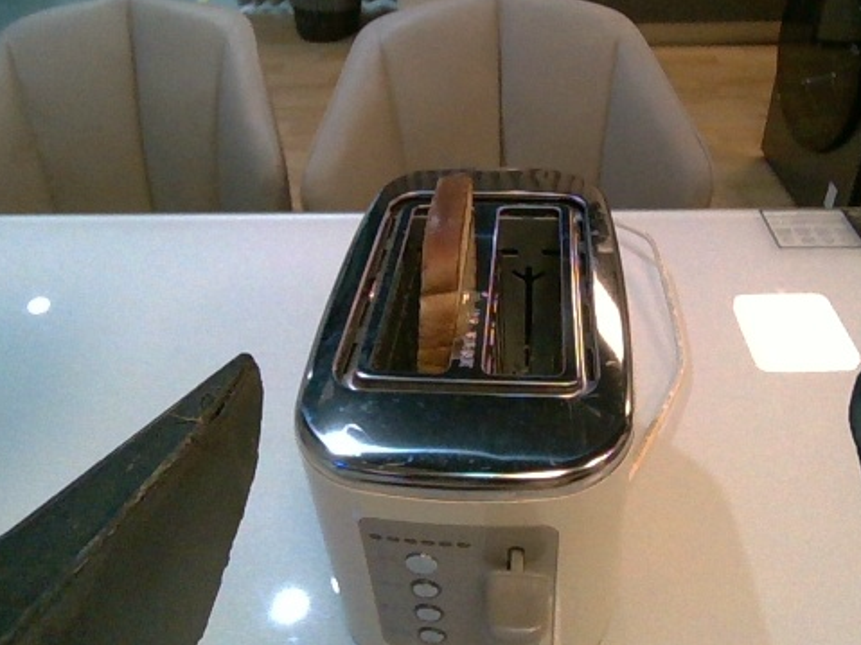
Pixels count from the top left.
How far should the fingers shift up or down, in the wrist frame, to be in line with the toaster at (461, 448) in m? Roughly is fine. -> 0.15 down
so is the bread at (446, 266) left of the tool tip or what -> Yes
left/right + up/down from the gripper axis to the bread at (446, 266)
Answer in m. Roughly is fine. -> 0.03 left; 0.12 down
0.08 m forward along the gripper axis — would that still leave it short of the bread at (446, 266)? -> Yes
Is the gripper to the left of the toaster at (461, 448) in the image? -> No
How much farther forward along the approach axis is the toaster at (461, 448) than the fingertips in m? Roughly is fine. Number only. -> 0.13
